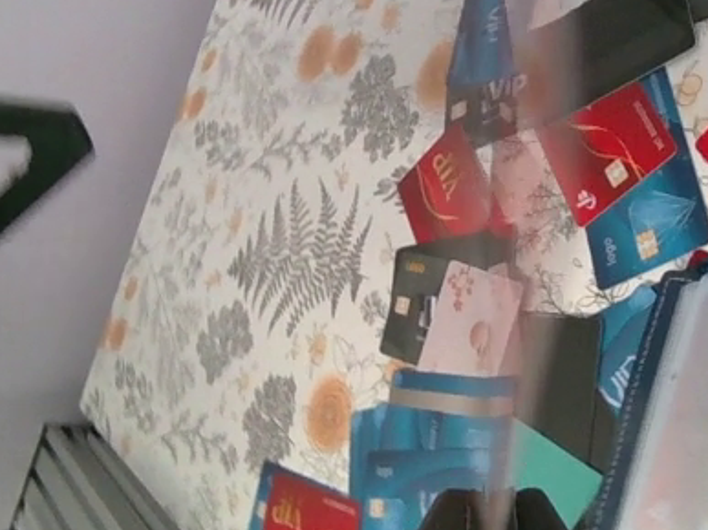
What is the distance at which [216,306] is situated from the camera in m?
0.571

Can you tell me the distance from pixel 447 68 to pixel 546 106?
8.4cm

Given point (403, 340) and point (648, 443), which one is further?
point (403, 340)

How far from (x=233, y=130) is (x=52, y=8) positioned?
0.201 meters

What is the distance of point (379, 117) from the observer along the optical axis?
1.532 ft

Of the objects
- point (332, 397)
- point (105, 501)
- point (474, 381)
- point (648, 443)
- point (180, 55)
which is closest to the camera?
point (648, 443)

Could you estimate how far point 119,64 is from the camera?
72.5cm

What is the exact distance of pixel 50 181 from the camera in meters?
0.234

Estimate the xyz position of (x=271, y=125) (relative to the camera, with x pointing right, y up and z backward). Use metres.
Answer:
(-0.056, 0.099, -0.571)

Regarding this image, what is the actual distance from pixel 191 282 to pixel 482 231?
0.301 metres

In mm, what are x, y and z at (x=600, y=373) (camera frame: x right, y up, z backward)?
(96, -43, -296)

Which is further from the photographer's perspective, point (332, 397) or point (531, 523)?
point (332, 397)

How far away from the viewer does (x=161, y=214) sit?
27.14 inches

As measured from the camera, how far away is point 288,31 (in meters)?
0.586

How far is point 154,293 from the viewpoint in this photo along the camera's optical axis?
659 millimetres

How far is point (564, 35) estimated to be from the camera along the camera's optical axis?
0.358 metres

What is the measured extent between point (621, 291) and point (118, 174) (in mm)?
552

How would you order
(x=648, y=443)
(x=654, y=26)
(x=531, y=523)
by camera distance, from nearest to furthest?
(x=531, y=523), (x=648, y=443), (x=654, y=26)

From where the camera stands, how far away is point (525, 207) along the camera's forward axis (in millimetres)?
352

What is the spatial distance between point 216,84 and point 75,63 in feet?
0.427

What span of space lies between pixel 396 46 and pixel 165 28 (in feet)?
1.115

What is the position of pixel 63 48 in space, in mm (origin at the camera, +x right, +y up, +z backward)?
(-238, 181, -699)
